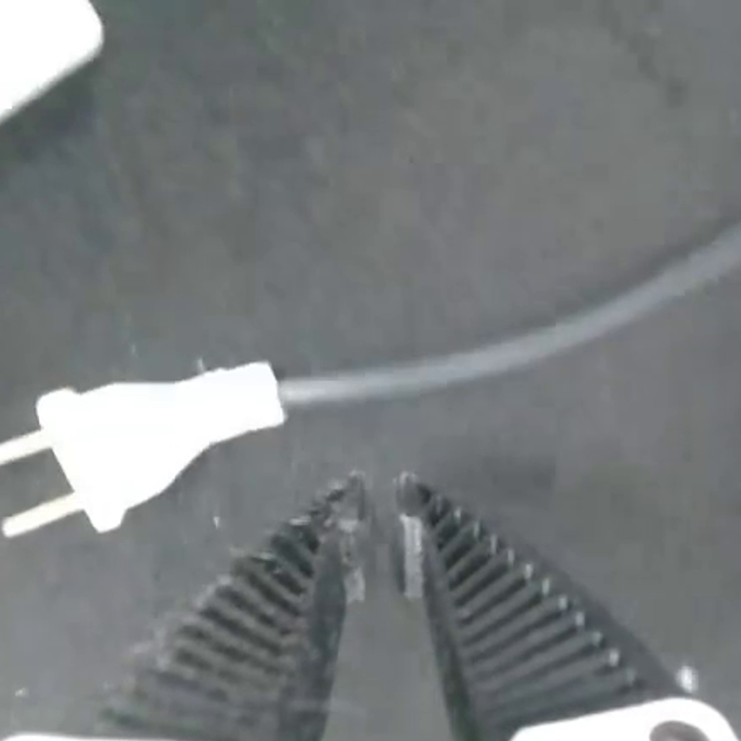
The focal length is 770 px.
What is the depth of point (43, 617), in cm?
15.6
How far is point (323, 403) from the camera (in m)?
0.143
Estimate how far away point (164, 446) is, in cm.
14.3
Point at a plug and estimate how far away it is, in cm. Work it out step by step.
Position in the image: (141, 441)
Opposite edges: (100, 385), (165, 489)
Size in pixels = sqrt((165 - 100)^2 + (489 - 385)^2) = 123 px
Physical size ≈ 2.3 cm
Distance from the camera = focal length * physical size / size in pixels = 770 * 2.3 / 123 = 14.4 cm
